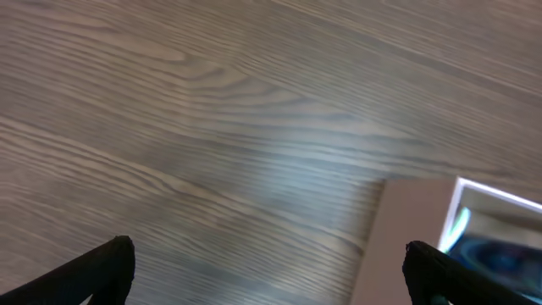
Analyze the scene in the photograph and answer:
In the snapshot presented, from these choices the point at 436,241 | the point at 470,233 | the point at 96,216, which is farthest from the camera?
the point at 470,233

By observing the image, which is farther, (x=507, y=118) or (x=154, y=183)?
(x=507, y=118)

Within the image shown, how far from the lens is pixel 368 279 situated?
252 millimetres

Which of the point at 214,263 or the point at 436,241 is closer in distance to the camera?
the point at 436,241

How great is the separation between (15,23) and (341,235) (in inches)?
15.40

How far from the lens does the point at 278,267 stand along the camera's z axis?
27.0 cm

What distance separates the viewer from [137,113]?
27.4 cm

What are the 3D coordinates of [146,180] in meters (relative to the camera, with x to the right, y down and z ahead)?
(-0.123, 0.026, 0.269)

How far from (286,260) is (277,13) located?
25.7 cm

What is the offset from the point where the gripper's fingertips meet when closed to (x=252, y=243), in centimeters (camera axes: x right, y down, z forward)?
(-1.8, 5.5, 17.5)

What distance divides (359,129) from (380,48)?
94mm

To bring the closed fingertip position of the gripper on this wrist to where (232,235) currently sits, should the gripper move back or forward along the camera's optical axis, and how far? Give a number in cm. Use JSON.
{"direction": "forward", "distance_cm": 17.4}

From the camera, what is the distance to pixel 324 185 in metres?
0.281

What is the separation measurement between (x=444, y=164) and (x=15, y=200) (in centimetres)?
43.0

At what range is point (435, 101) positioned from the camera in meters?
0.298

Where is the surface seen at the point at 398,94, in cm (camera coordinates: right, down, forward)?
(13.7, -6.4, 29.6)

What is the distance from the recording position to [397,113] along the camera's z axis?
29.3cm

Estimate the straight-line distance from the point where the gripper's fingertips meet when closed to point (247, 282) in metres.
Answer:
0.195

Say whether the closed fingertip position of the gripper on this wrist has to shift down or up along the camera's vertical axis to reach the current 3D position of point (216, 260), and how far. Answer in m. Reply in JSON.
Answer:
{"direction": "down", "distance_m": 0.070}

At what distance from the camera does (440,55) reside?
30.4 cm

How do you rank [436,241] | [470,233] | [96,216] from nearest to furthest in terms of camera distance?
[436,241], [96,216], [470,233]

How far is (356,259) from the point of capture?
0.276m

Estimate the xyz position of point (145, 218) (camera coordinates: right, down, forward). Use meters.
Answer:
(-0.123, 0.063, 0.265)

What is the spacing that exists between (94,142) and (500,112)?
1.413 ft

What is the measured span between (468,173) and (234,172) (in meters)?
0.250

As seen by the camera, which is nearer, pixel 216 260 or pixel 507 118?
pixel 216 260

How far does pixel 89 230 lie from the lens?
260 millimetres
